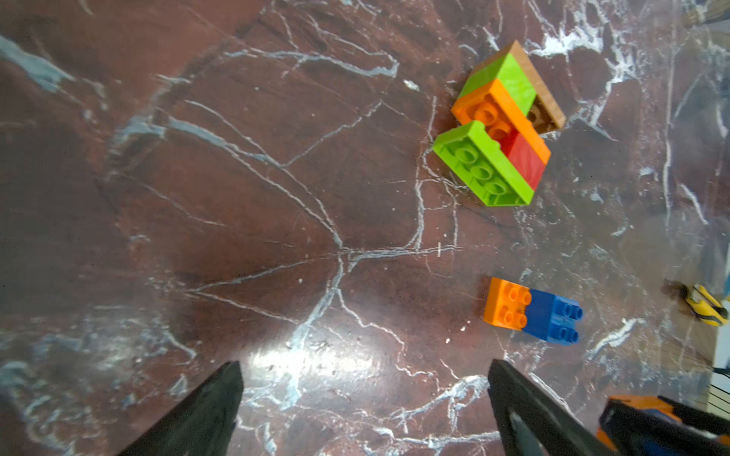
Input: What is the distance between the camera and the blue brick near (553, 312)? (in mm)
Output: 182 millimeters
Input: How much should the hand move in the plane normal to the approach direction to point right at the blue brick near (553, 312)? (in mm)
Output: Right: 136 millimeters / down: 45 millimeters
